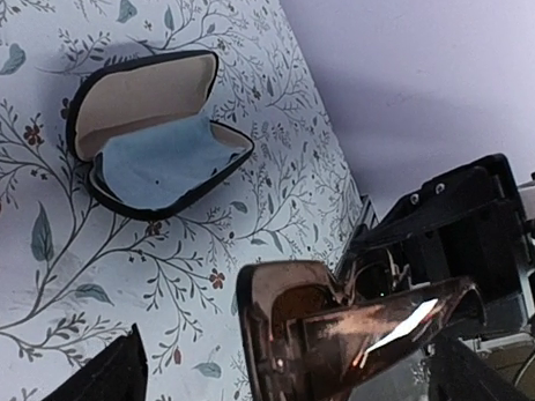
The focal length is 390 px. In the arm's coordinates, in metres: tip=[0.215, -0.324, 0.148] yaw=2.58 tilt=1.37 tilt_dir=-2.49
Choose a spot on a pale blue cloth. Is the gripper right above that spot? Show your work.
Pale blue cloth: at (151, 165)
Where the gripper would land: (34, 363)
Error right in the picture ≈ 0.025 m
Error up in the picture ≈ 0.133 m
Picture right, in the arm's axes = (cos(yaw), sin(yaw)) = (cos(2.58), sin(2.58)) = (-0.846, 0.533)
Picture up, in the arm's axes = (-sin(yaw), cos(yaw)) = (-0.533, -0.846)
Move = error right × picture right + error up × picture up = 0.025 × (-0.846, 0.533) + 0.133 × (-0.533, -0.846) = (-0.092, -0.099) m
New position = tip + move = (0.215, -0.324) + (-0.092, -0.099) = (0.123, -0.423) m
Distance to move = √((-0.092)² + (-0.099)²) = 0.135 m
Lined up (within 0.02 m)? 0.135 ≥ 0.02, so no
